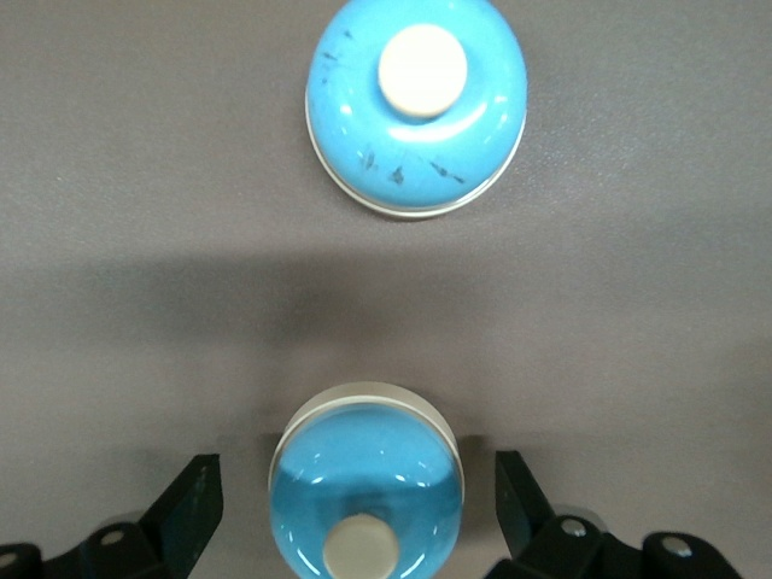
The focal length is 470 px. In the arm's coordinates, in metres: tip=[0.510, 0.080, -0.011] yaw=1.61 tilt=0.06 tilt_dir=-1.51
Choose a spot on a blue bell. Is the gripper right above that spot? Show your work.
Blue bell: at (364, 484)
Where the gripper would land: (358, 461)
Error right in the picture ≈ 0.007 m
Error up in the picture ≈ 0.013 m (as if seen from straight overhead; perspective puts the point's pixel below the landing spot)
Picture right, in the arm's axes = (cos(yaw), sin(yaw)) = (cos(1.61), sin(1.61)) = (-0.039, 0.999)
Picture up, in the arm's axes = (-sin(yaw), cos(yaw)) = (-0.999, -0.039)
Move = error right * picture right + error up * picture up = 0.007 * (-0.039, 0.999) + 0.013 * (-0.999, -0.039) = (-0.013, 0.006) m
New position = tip + move = (0.510, 0.080) + (-0.013, 0.006) = (0.497, 0.086) m
Distance to move = sqrt((-0.013)^2 + 0.006^2) = 0.014 m
Lined up (within 0.02 m)? 0.014 < 0.02, so yes
